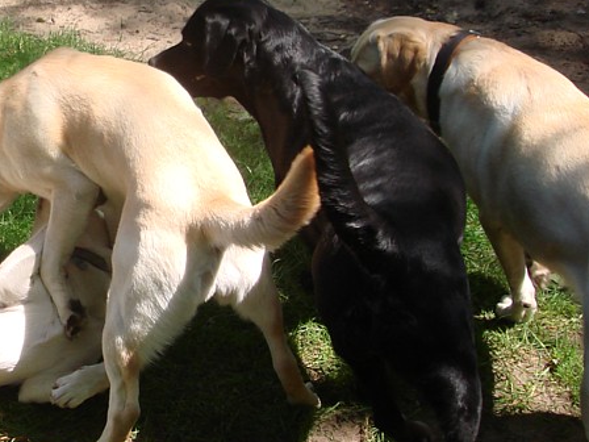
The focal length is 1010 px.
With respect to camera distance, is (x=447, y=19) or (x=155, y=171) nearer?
(x=155, y=171)

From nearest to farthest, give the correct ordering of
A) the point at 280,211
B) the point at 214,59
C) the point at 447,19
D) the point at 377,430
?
the point at 280,211 < the point at 377,430 < the point at 214,59 < the point at 447,19

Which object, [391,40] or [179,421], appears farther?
[391,40]

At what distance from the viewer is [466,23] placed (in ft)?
19.8

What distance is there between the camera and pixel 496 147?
3.55 meters

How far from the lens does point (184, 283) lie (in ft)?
9.52

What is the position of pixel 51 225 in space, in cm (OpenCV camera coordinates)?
(-85, 2, 349)

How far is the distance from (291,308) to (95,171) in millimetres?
968

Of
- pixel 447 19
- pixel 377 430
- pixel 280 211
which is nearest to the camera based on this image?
pixel 280 211

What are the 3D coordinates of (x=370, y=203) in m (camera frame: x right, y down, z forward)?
(0.23, -0.05, 3.12)

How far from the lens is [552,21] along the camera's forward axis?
6.07 meters

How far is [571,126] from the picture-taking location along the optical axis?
341 centimetres

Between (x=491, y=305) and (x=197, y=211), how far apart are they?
1539mm

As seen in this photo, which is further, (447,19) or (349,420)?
(447,19)

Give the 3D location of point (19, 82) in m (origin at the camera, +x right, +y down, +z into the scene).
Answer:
(-1.01, -0.51, 3.67)

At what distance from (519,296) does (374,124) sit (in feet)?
2.95

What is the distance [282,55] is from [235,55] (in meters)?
0.19

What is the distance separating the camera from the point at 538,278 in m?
4.08

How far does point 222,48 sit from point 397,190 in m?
1.13

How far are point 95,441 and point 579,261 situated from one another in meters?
1.64

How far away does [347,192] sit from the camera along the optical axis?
8.95 feet

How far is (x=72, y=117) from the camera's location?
3.44m

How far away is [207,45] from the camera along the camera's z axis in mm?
3950
